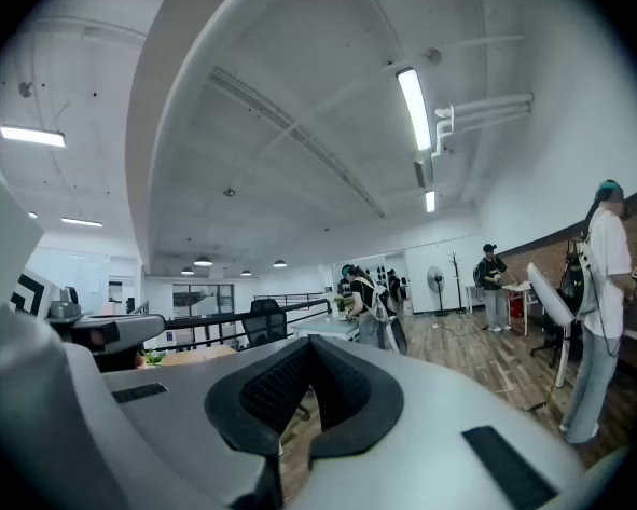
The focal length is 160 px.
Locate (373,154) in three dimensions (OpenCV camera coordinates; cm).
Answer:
(102.5, -185.9, 267.9)

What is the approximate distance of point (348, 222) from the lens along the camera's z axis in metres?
6.034

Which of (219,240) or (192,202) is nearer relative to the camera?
(192,202)

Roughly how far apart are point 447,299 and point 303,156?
534.3cm

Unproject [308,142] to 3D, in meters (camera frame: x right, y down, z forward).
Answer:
(-0.147, -1.776, 2.287)

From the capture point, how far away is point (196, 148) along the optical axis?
2.077 m

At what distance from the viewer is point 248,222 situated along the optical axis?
203.02 inches

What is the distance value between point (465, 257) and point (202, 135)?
21.922 ft

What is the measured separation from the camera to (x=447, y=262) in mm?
4187

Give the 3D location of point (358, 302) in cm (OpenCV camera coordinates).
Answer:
(43.7, 51.9, 172.4)

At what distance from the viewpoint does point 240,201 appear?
12.805 ft

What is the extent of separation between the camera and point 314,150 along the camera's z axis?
244.7cm

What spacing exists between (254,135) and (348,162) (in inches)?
67.55

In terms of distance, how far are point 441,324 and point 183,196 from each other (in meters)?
7.031

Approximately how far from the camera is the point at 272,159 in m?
2.705

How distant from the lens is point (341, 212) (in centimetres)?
522.8

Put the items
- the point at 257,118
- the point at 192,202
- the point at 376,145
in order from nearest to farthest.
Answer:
the point at 257,118 → the point at 376,145 → the point at 192,202

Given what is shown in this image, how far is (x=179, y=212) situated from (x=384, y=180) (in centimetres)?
557.6

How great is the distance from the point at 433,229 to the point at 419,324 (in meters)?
2.911

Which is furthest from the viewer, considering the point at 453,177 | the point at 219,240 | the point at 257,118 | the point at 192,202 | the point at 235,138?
the point at 219,240

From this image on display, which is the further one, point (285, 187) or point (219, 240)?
point (219, 240)

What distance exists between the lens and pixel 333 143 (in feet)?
7.772
